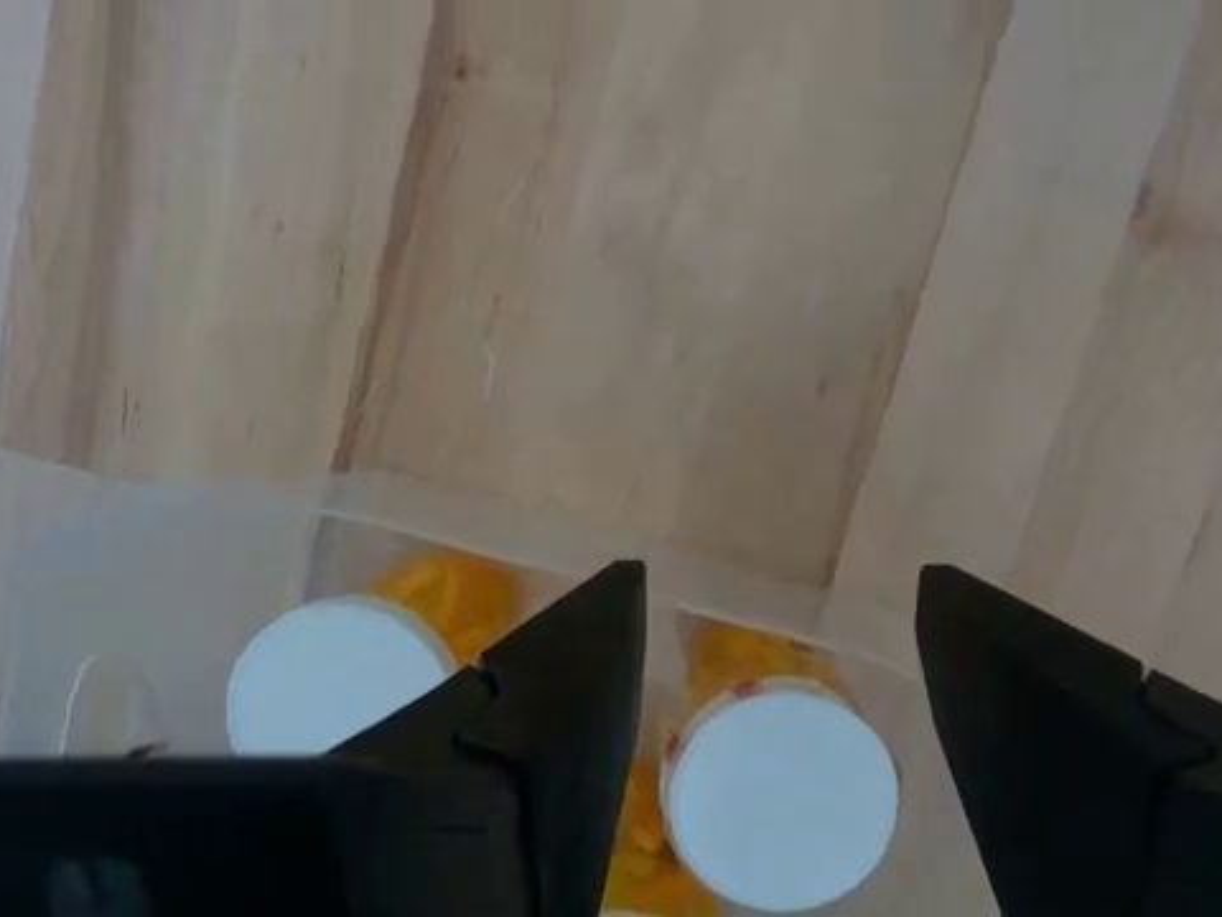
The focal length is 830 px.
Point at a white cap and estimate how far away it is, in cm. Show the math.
Position in the image: (347, 658)
Opposite edges: (227, 727), (415, 620)
Apparent size = √((415 − 227)² + (727 − 620)²) = 216 px
True size ≈ 4.3 cm
Depth = focal length × true size ÷ apparent size = 830 × 4.3 ÷ 216 = 16.5 cm
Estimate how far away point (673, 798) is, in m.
0.160
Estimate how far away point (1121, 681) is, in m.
0.072
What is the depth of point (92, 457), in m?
0.221
